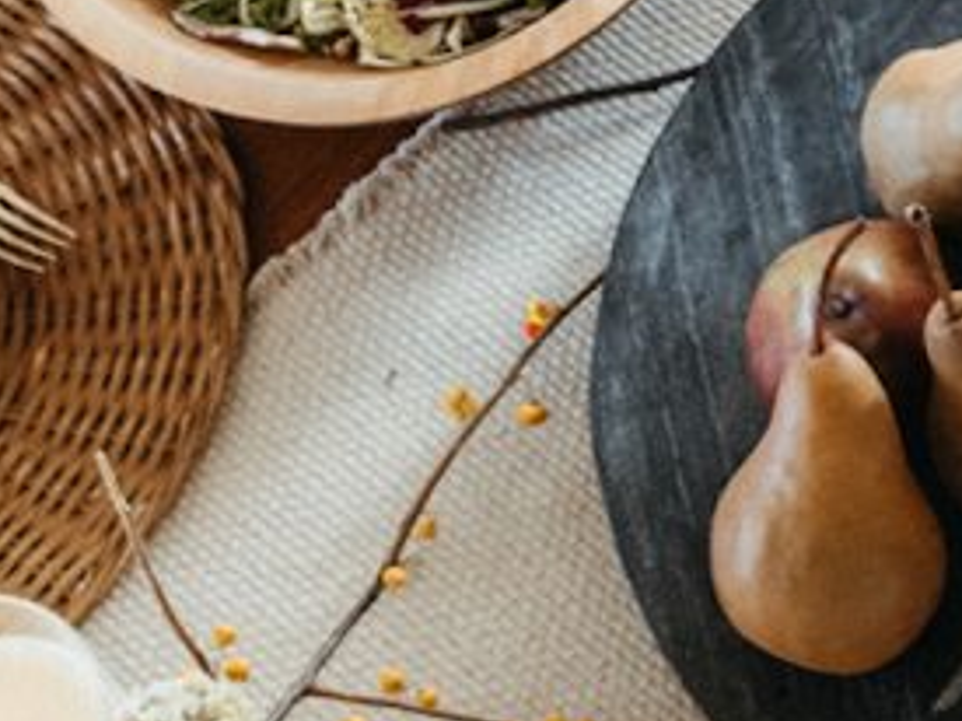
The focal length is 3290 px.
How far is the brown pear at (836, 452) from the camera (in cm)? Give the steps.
Opposite edges: (841, 224), (841, 678)
Real size ≈ 15.2 cm
Size in pixels = 678 - 224 = 454 px
Depth = focal length × real size / size in pixels = 3290 × 15.2 / 454 = 110.1 cm
